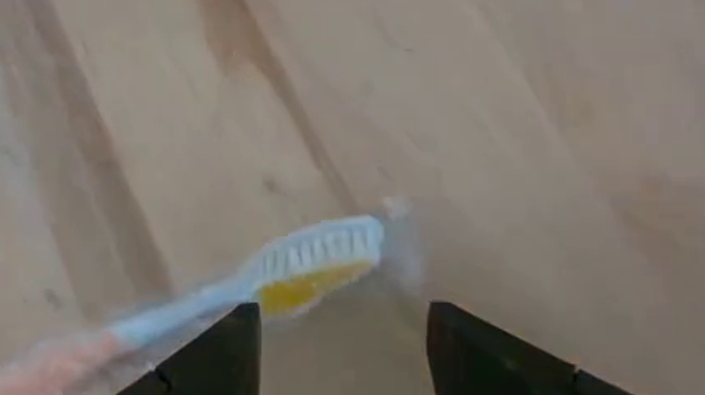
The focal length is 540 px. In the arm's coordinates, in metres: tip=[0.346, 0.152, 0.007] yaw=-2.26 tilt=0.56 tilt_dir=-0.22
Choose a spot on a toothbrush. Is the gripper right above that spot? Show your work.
Toothbrush: pixel (323, 256)
Where the gripper would land: (352, 321)
Offset right in the picture ≈ -0.006 m
Offset up in the picture ≈ 0.015 m
Picture right, in the arm's axes = (cos(yaw), sin(yaw)) = (cos(-2.26), sin(-2.26)) = (-0.636, -0.772)
Picture up, in the arm's axes = (-sin(yaw), cos(yaw)) = (0.772, -0.636)
Move = offset right × picture right + offset up × picture up = -0.006 × (-0.636, -0.772) + 0.015 × (0.772, -0.636) = (0.015, -0.005) m
Goal = tip + move = (0.346, 0.152) + (0.015, -0.005) = (0.361, 0.147) m
Length of the move = √(0.015² + (-0.005)²) = 0.016 m
Lined up (within 0.02 m)? 0.016 < 0.02, so yes
